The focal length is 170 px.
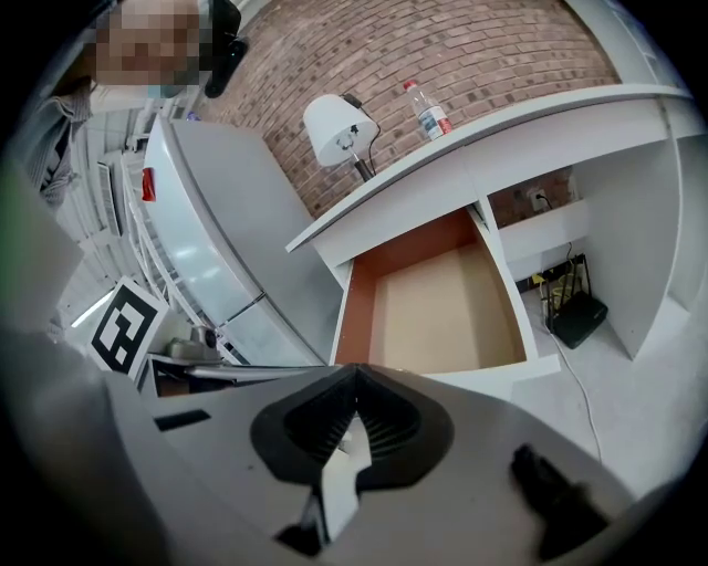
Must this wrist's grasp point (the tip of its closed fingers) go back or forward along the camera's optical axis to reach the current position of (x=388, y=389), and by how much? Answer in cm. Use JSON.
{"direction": "back", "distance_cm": 3.6}

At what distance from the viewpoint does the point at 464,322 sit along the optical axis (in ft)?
0.843

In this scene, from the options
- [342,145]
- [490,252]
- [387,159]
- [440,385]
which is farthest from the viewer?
[387,159]

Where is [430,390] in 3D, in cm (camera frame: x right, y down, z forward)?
(3.4, 5.3, 6.6)

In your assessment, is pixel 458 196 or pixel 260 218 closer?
pixel 458 196

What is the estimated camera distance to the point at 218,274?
0.425m

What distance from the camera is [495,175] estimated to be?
6.62 inches

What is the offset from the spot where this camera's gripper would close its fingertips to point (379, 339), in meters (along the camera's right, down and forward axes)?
(0.052, 0.081, 0.245)

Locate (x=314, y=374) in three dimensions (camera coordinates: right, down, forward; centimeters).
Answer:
(-2.6, 5.5, 8.7)

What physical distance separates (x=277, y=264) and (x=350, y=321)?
1.228ft

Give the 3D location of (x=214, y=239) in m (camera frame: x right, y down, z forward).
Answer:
(-0.409, -0.113, 0.375)

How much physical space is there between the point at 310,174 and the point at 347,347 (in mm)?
874

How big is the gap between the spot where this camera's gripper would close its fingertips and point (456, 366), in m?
0.220

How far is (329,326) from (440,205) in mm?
588

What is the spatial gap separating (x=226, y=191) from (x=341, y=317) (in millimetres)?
578

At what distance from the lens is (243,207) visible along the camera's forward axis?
1.624ft

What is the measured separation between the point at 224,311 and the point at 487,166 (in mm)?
833

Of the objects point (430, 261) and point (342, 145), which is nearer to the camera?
point (430, 261)

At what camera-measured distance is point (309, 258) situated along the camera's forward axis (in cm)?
71.2

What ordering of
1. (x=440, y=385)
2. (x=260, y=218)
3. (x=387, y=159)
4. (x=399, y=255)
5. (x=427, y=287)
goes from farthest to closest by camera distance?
1. (x=387, y=159)
2. (x=260, y=218)
3. (x=399, y=255)
4. (x=427, y=287)
5. (x=440, y=385)

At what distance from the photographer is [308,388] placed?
0.068 meters

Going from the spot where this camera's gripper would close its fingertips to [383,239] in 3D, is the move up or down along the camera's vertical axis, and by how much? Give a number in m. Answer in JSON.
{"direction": "up", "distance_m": 0.123}

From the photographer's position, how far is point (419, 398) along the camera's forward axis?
60mm

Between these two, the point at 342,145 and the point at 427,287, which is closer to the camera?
the point at 427,287

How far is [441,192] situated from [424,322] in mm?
231

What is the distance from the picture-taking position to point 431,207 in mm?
226

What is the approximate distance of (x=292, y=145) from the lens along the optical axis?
2.363 feet
